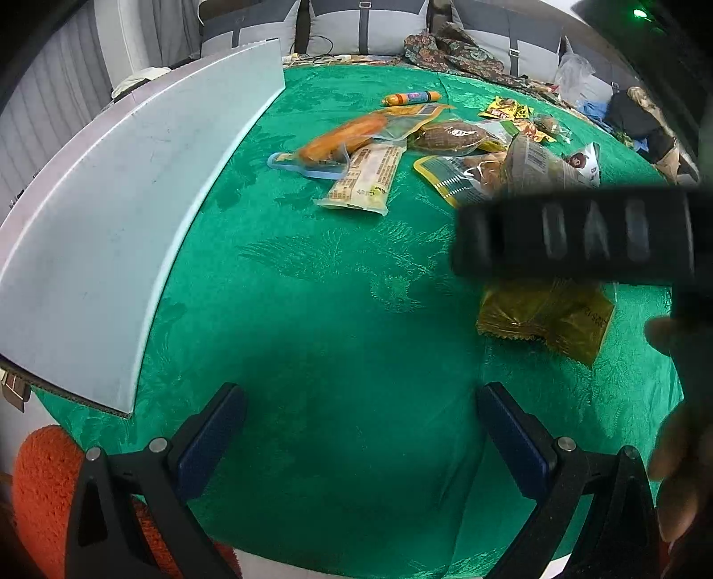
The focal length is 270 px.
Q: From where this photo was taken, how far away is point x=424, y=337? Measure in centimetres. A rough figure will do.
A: 12 cm
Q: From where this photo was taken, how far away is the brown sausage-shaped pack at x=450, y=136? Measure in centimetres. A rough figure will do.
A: 18 cm
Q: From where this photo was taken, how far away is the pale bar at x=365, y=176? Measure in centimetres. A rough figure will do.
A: 16 cm
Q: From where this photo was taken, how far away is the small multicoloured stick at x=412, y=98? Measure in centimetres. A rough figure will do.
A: 27 cm
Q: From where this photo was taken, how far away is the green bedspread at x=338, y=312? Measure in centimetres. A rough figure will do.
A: 13 cm
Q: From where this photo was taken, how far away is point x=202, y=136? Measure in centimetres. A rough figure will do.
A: 16 cm
